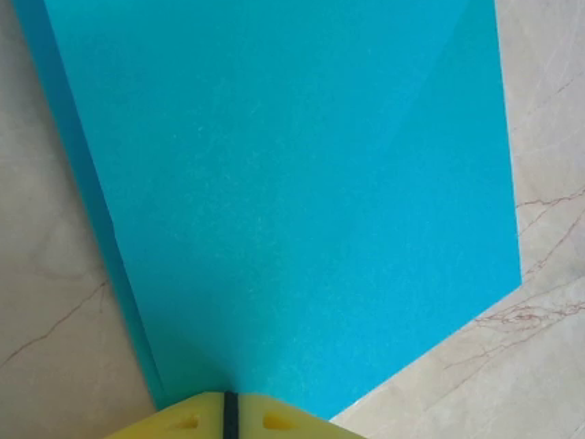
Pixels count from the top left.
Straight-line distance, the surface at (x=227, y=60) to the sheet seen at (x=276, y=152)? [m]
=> Somewhere around 0.017 metres.
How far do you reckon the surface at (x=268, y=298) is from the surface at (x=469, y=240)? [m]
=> Straight line: 0.054 metres.
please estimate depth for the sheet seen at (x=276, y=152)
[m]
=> 0.091 metres from the camera.
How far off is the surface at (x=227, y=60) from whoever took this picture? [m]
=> Depth: 0.083 metres.
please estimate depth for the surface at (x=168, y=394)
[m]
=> That's 0.086 metres.
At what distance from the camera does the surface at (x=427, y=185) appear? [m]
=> Its depth is about 0.114 metres.
